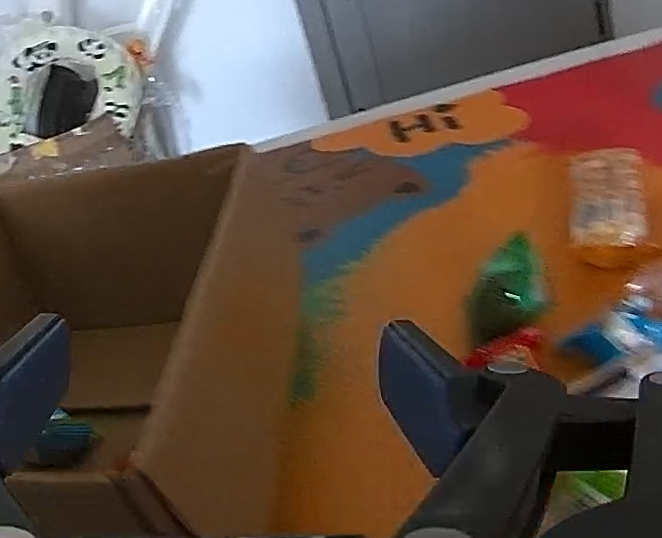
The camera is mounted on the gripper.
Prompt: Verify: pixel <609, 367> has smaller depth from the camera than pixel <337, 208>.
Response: yes

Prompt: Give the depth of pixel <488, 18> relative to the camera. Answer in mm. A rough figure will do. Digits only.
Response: 1968

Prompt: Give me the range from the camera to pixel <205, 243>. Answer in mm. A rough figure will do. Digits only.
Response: 377

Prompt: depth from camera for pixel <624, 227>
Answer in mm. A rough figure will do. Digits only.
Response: 350

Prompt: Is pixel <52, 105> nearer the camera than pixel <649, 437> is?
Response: no

